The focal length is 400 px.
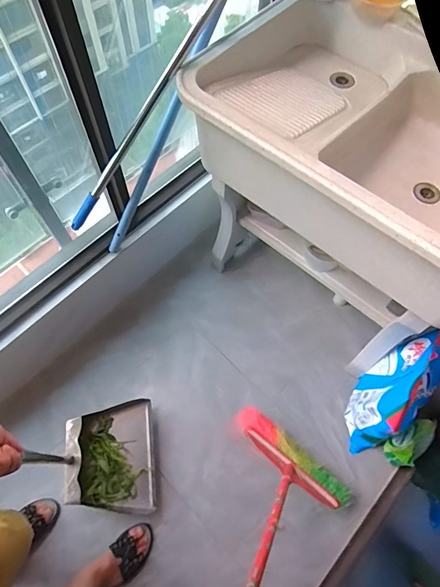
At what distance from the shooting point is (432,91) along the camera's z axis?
1.02 meters

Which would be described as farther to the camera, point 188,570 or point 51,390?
point 51,390

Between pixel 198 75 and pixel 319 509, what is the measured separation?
1.19m

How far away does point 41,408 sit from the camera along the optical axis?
1.27m

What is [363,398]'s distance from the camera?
1.21 meters

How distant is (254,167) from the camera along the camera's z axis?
0.89 meters

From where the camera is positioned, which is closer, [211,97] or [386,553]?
[211,97]

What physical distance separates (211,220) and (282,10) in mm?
728

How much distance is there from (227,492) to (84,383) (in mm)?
566

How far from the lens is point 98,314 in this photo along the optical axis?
52.54 inches

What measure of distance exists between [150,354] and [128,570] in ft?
1.98

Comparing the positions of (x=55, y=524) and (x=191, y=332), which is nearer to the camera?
(x=55, y=524)

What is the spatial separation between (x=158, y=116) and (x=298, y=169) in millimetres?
625

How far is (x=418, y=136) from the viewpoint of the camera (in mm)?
1031

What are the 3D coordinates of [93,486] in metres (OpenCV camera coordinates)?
(-0.356, 0.537, 1.126)

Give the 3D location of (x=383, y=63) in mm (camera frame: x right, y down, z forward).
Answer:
(429, -603, 1022)

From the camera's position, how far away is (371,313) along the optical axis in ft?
3.80

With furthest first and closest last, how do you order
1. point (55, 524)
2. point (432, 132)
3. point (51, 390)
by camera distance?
point (51, 390), point (55, 524), point (432, 132)

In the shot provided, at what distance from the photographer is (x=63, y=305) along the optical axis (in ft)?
3.92

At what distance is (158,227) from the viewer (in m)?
1.30

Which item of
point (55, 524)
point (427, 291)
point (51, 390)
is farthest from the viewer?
point (51, 390)

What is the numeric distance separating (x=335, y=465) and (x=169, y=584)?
1.858 feet

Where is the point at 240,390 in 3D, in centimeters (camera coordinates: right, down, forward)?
(6.7, 31.9, 132.8)
